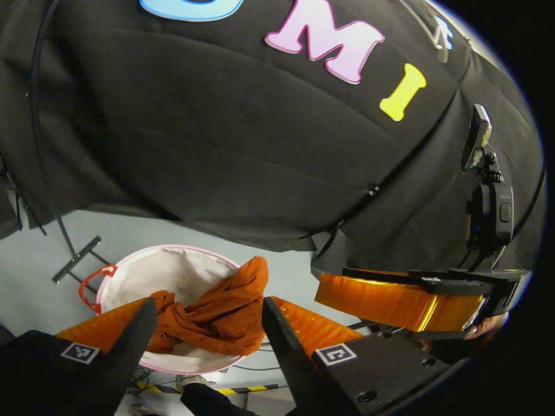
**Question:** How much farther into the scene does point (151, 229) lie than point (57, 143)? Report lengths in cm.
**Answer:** 41.2 cm

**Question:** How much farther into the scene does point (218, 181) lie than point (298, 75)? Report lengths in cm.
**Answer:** 22.3 cm

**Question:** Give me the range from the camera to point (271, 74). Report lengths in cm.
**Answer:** 51.1 cm

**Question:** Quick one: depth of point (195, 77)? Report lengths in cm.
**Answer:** 46.4 cm

